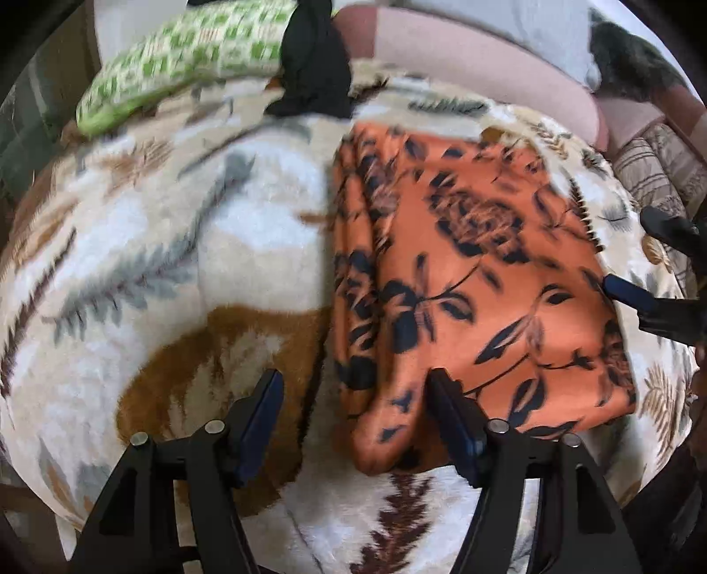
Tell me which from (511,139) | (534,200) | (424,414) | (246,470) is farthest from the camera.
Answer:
(511,139)

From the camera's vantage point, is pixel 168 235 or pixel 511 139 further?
pixel 511 139

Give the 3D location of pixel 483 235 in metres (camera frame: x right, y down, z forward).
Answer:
(0.081, -0.042, 0.149)

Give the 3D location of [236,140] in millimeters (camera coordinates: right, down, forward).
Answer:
(-134, -190, 252)

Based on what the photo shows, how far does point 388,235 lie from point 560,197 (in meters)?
0.201

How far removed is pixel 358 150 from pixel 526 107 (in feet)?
1.813

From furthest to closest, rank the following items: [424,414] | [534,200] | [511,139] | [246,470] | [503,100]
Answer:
1. [503,100]
2. [511,139]
3. [534,200]
4. [424,414]
5. [246,470]

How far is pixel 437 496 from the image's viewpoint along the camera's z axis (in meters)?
0.113

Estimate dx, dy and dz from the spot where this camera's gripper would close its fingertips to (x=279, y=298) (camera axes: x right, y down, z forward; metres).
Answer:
(-0.041, -0.038, 0.019)

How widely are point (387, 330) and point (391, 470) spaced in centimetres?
5.7

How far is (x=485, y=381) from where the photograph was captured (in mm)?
109

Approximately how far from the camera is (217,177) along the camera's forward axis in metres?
0.170

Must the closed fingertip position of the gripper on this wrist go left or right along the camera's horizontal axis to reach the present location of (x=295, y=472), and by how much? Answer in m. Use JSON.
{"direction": "left", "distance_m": 0.028}

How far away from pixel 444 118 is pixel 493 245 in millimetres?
325

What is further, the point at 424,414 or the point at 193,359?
the point at 193,359

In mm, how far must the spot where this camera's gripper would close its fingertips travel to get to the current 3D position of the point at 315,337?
33

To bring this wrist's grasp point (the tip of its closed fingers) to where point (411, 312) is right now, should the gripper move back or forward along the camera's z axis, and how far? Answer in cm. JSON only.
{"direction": "back", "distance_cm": 2.1}

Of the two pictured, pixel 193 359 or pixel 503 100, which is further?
pixel 503 100

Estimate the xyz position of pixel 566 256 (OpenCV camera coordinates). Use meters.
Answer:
(0.157, -0.034, 0.151)

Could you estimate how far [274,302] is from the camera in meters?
0.147

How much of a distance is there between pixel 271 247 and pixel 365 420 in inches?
4.65

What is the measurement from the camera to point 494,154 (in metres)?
0.201

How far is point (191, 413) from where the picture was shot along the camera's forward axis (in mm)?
119

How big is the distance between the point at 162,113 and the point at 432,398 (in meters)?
0.534

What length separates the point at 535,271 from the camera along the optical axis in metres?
0.141

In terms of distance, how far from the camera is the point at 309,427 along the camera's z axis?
5.01 inches

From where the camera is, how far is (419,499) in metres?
0.113
